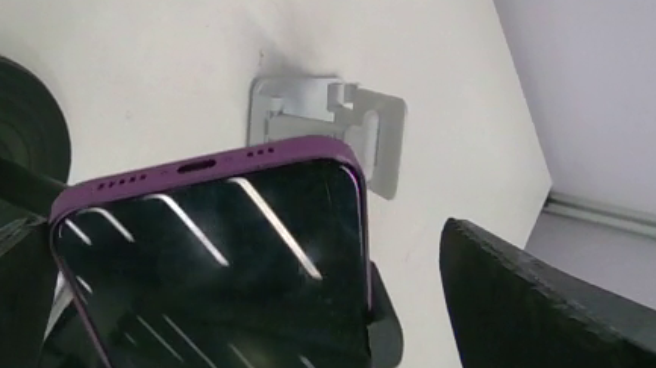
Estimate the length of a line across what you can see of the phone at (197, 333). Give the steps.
Physical size ≈ 6.3 cm
Edge pixels: (97, 355), (371, 297)
Apparent size = √((371 − 97)² + (355 − 297)²) = 280 px
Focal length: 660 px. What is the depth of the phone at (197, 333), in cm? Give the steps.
Distance = focal length × physical size / apparent size = 660 × 6.3 / 280 = 14.8 cm
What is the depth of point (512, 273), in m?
0.11
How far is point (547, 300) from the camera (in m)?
0.10
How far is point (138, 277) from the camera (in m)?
0.14
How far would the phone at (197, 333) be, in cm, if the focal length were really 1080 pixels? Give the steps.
Distance = focal length × physical size / apparent size = 1080 × 6.3 / 280 = 24.3 cm
